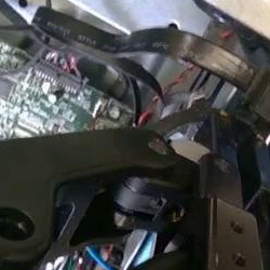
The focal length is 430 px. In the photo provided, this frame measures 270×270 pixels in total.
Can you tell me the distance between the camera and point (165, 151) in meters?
0.114

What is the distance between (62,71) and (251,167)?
0.184 metres

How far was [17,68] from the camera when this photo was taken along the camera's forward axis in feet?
0.987

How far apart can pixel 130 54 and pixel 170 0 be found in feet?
0.230

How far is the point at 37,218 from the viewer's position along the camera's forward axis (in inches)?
3.02

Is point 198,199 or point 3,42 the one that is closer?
point 198,199

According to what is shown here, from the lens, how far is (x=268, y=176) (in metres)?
0.132

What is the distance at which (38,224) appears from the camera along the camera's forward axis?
0.076m

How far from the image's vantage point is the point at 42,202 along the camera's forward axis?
81mm

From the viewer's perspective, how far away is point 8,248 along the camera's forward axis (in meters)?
0.070

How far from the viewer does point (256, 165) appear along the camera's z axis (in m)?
0.136

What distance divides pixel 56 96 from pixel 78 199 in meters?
0.216

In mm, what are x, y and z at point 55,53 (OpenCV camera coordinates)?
(-49, -51, 288)

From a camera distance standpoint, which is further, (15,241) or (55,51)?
(55,51)

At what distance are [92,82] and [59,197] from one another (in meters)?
0.219

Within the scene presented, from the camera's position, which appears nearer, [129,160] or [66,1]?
[129,160]

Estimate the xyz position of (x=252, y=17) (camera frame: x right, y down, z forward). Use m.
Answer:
(0.034, -0.035, 0.124)
